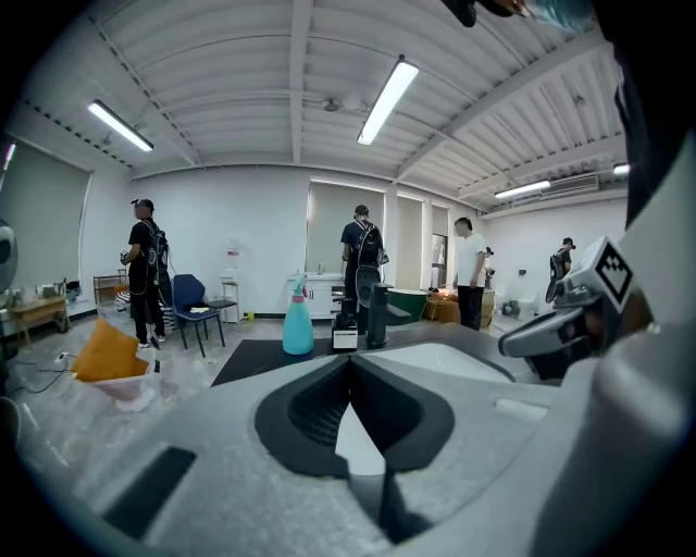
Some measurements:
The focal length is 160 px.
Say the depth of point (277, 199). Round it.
262 centimeters
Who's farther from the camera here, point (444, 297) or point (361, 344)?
Point (444, 297)
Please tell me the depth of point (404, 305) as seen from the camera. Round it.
270 centimeters
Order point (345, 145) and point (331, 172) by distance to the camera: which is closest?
Point (345, 145)
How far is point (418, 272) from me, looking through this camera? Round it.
364 centimeters
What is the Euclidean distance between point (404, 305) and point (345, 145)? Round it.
285 centimeters
